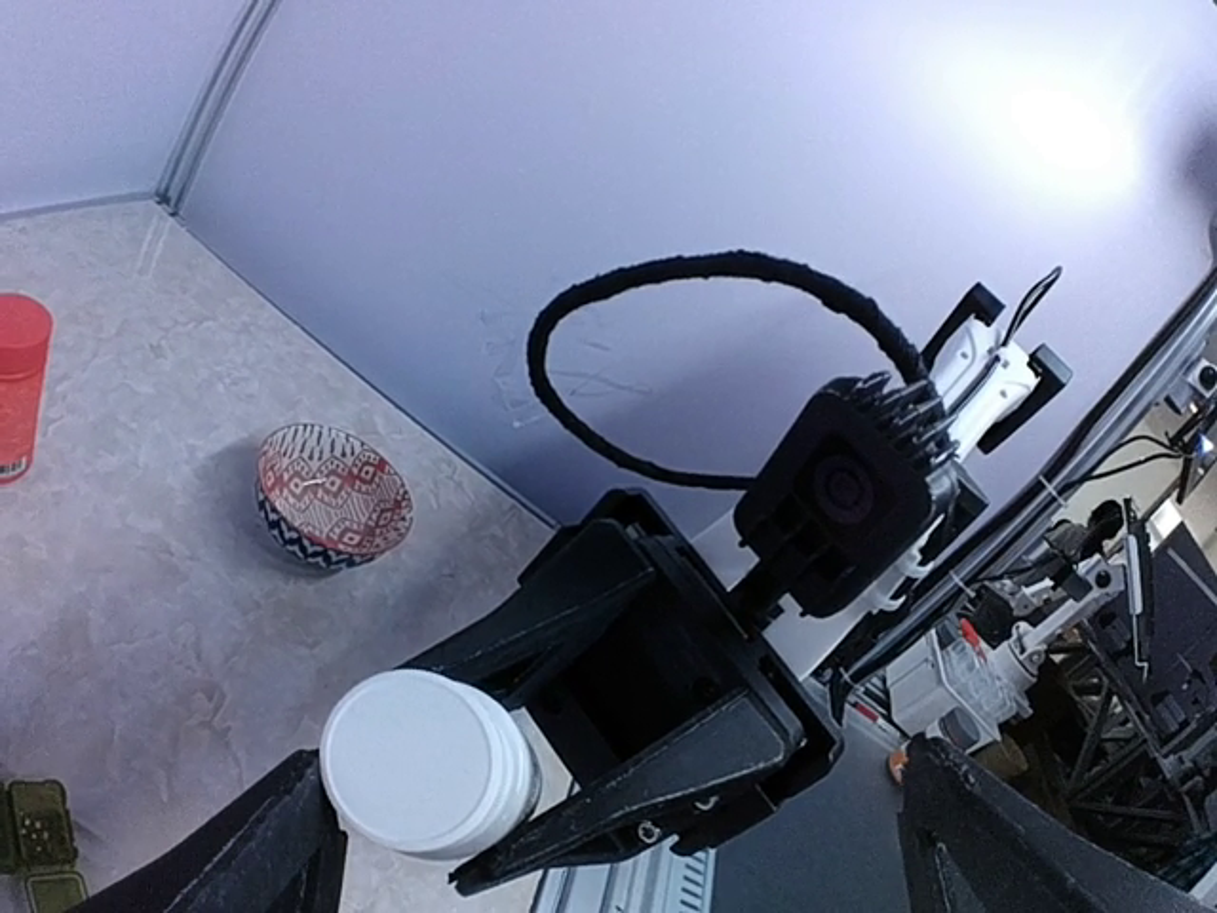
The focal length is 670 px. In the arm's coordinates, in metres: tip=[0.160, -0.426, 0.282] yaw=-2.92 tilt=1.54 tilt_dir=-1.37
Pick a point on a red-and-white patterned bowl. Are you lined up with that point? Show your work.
Red-and-white patterned bowl: pixel (335, 505)
Spot straight below the gripper: (520, 860)
Gap right in the image ≈ -0.071 m
Gap up in the image ≈ 0.341 m
Image right, in the arm's axes = (cos(yaw), sin(yaw)) = (cos(-2.92), sin(-2.92)) = (-0.976, -0.220)
Image up, in the arm's axes = (-sin(yaw), cos(yaw)) = (0.220, -0.976)
Move = gap right × image right + gap up × image up = -0.071 × (-0.976, -0.220) + 0.341 × (0.220, -0.976) = (0.144, -0.317) m
New position = tip + move = (0.160, -0.426) + (0.144, -0.317) = (0.304, -0.743) m
Length of the move = √(0.144² + (-0.317)²) = 0.348 m
Lined up (within 0.02 m)? 0.348 ≥ 0.02, so no
